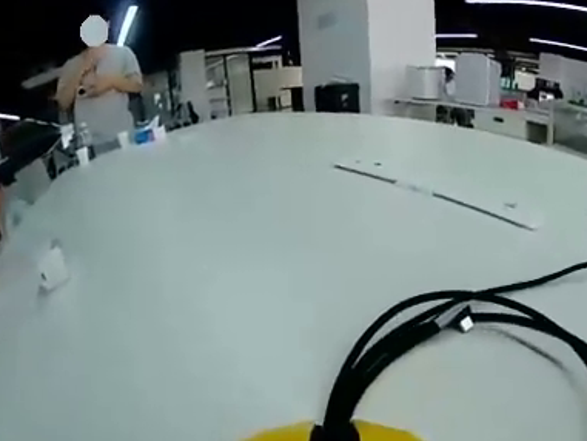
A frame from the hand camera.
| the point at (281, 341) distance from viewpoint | 0.166 m |
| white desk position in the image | (208, 309) |
